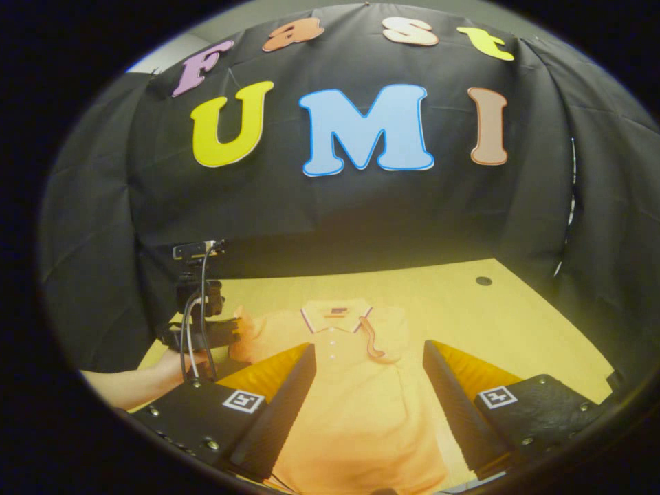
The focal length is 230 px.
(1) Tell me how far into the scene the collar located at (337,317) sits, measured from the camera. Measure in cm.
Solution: 50.2 cm
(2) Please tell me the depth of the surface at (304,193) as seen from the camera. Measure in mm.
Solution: 599 mm
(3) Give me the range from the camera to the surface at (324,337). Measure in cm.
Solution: 44.0 cm
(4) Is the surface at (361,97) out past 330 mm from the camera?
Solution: Yes
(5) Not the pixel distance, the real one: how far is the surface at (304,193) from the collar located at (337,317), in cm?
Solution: 38.3 cm
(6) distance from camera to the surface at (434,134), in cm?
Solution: 47.6 cm
